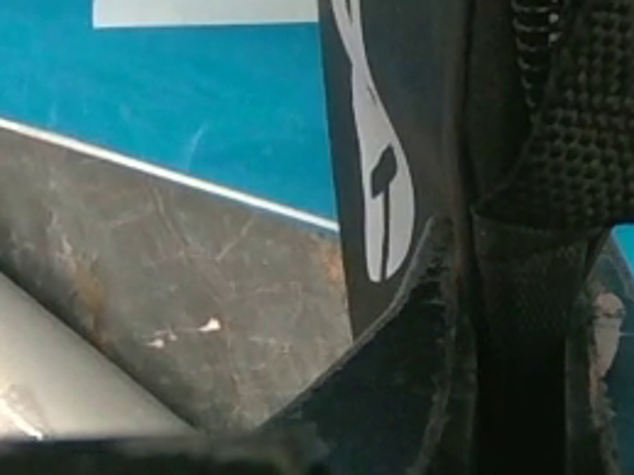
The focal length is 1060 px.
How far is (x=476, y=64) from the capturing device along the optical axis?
100 mm

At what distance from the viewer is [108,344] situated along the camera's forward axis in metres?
0.434

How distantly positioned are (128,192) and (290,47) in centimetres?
10.3

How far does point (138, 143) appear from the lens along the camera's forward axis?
1.185 ft

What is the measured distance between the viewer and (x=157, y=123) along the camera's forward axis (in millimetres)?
356

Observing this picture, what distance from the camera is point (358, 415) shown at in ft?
0.274

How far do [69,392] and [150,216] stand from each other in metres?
0.067

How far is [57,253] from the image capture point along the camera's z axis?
16.79 inches

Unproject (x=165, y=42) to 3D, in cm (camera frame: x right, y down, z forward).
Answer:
(-4.7, -6.2, 34.7)

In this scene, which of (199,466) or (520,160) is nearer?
(199,466)

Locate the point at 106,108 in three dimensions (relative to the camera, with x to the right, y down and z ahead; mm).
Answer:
(-66, -43, 362)

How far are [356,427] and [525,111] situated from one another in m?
0.035

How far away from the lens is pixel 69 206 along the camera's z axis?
0.417m

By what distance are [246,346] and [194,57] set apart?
119 millimetres

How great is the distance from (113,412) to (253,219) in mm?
86

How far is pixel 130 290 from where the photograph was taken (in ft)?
1.383

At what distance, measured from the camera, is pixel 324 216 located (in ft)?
1.121

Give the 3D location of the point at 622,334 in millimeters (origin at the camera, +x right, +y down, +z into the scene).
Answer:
(28, 9, 96)

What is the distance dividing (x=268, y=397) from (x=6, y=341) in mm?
93
